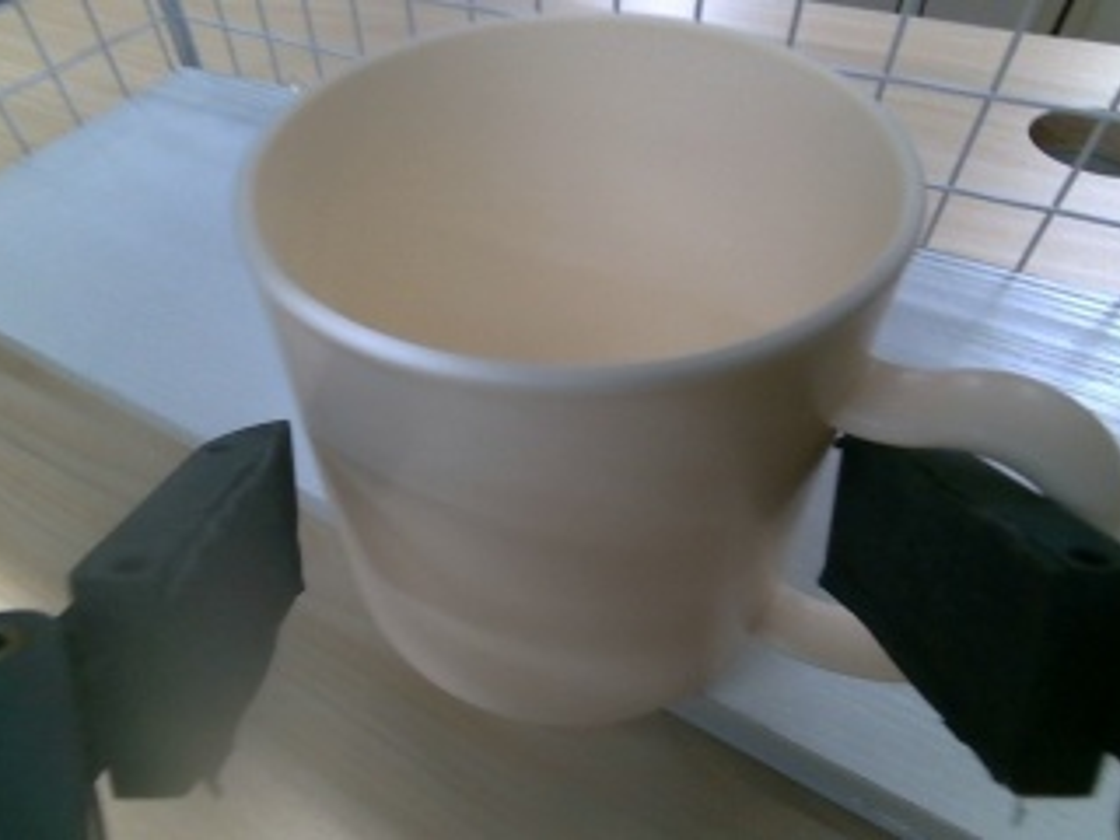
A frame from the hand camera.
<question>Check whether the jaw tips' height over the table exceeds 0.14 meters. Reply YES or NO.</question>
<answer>NO</answer>
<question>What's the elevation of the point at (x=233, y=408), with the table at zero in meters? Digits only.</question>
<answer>0.015</answer>
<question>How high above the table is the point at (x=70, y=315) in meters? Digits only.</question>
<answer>0.015</answer>
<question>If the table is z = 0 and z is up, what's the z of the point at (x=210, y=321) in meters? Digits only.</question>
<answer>0.015</answer>
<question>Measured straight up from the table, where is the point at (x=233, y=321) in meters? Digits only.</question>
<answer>0.015</answer>
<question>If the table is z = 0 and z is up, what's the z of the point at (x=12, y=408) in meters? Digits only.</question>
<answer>0.000</answer>
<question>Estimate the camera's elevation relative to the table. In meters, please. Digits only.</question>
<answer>0.156</answer>
